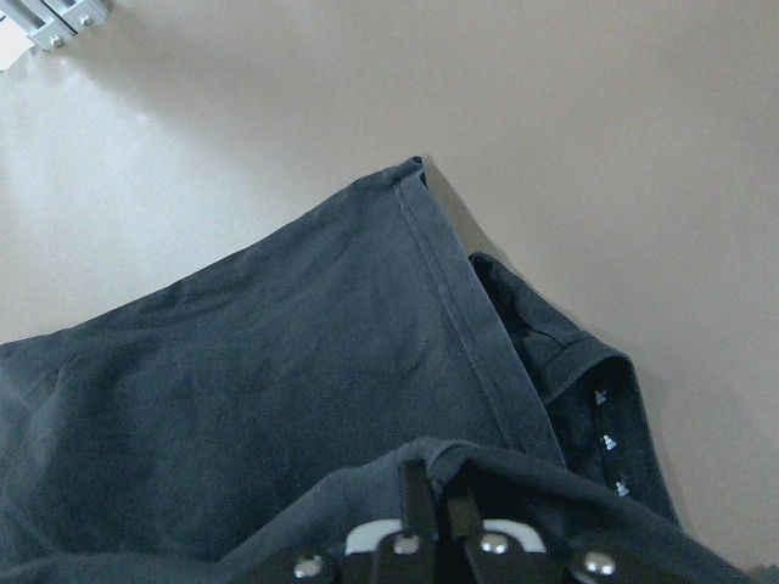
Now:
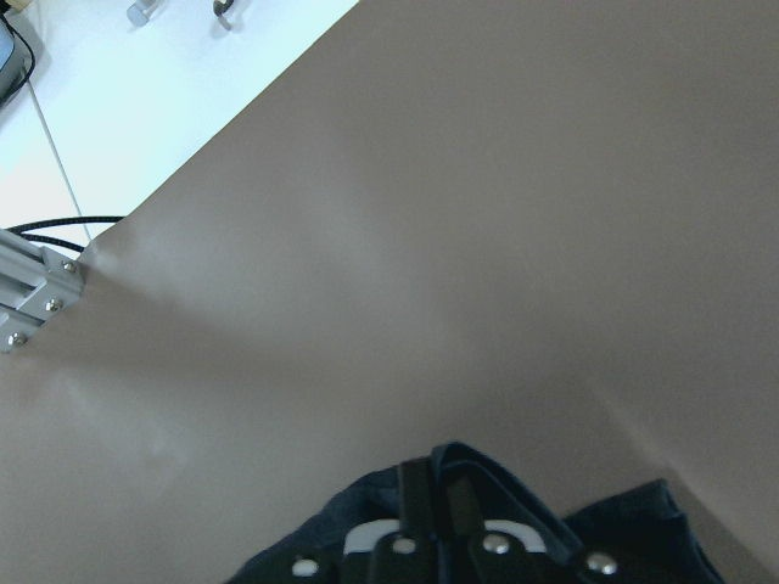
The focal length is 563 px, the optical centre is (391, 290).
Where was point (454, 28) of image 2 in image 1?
out of view
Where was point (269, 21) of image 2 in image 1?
out of view
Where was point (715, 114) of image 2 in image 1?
out of view
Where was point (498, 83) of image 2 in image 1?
out of view
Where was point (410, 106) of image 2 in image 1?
out of view
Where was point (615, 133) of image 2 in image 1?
out of view
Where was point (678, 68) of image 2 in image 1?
out of view
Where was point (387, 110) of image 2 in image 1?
out of view
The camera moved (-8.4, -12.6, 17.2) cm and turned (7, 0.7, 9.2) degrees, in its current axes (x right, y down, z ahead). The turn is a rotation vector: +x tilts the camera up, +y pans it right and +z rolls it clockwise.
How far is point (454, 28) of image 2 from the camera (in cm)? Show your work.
In image 1: out of view, so can't triangulate
Depth by eye: about 36.4 cm
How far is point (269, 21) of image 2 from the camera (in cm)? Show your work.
In image 1: out of view, so can't triangulate
Depth by eye: about 55.7 cm
